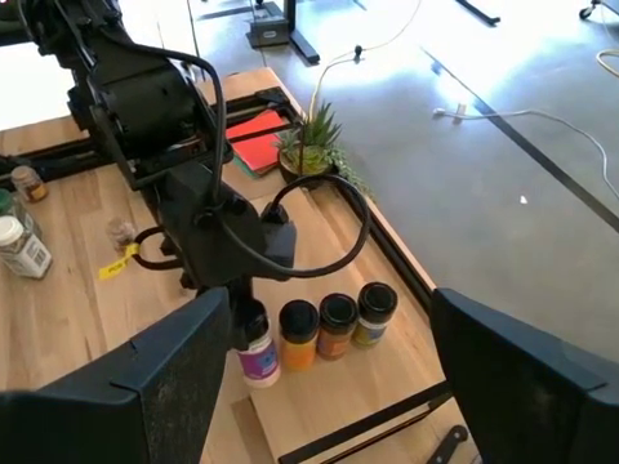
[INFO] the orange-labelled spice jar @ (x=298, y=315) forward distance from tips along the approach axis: 11.9 inches
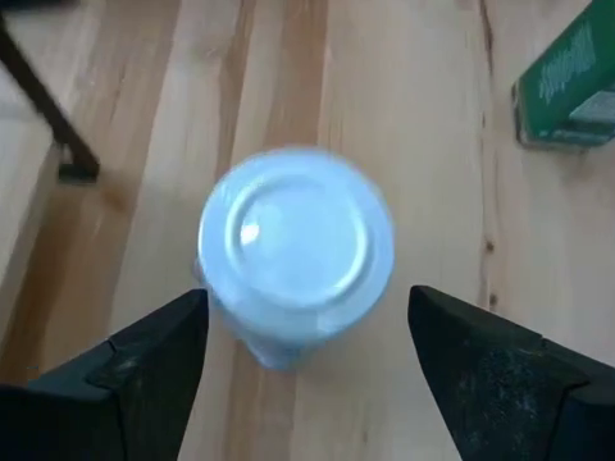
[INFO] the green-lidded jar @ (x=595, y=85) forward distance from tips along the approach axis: 3.6 inches
